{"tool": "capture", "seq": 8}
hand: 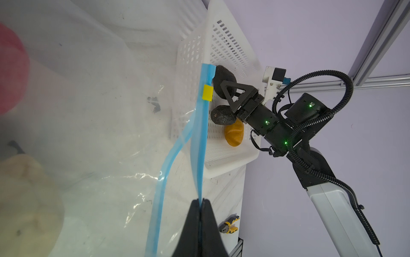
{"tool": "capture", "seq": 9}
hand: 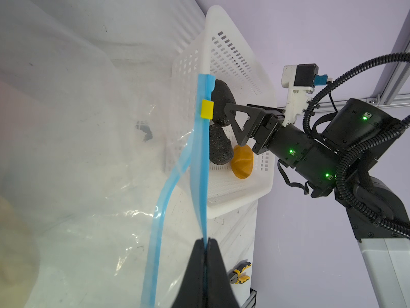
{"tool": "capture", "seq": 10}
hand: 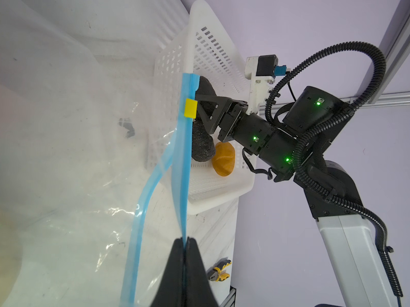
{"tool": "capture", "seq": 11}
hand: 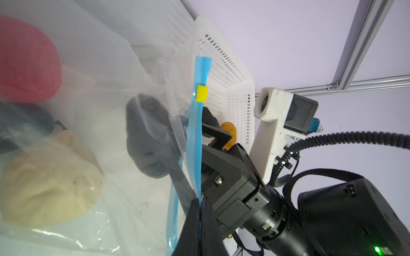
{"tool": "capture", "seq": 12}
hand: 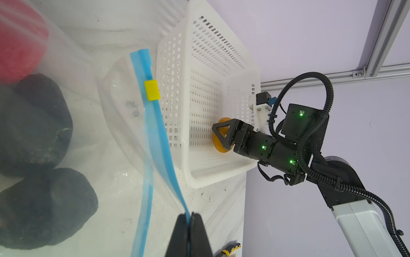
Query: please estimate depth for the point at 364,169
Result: 64.8 cm
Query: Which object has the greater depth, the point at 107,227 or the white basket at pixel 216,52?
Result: The white basket at pixel 216,52
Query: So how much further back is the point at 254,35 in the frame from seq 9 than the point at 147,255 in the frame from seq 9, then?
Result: 15.2 cm
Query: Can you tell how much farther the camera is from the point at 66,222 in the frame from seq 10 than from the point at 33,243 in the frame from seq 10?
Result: 2.6 cm
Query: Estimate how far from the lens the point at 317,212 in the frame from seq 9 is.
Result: 64.9 cm
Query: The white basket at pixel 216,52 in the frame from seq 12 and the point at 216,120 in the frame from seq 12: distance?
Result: 17.9 cm
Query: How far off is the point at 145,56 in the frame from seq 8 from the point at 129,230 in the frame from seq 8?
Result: 26.9 cm
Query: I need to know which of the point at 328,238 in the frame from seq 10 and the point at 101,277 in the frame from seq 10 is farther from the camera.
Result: The point at 328,238 in the frame from seq 10
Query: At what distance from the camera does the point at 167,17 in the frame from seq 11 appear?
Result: 31.5 cm
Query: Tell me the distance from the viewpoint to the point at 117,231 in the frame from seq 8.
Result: 22.0 cm
